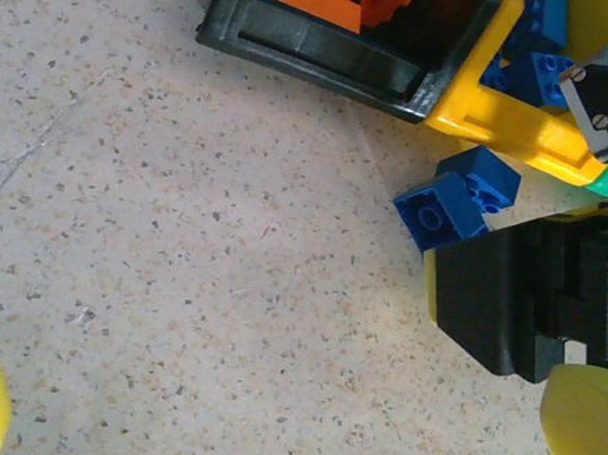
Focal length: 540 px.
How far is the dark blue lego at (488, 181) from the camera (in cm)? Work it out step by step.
True size ~ 3.7 cm
Edges: (457, 155), (513, 203)
Size in pixels = sqrt((513 - 457)**2 + (203 - 155)**2) = 74 px
Depth = focal length * true size / size in pixels = 540 * 3.7 / 74 = 27.0 cm
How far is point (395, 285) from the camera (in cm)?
27.4
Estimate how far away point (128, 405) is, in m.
0.207
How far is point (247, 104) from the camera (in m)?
0.263
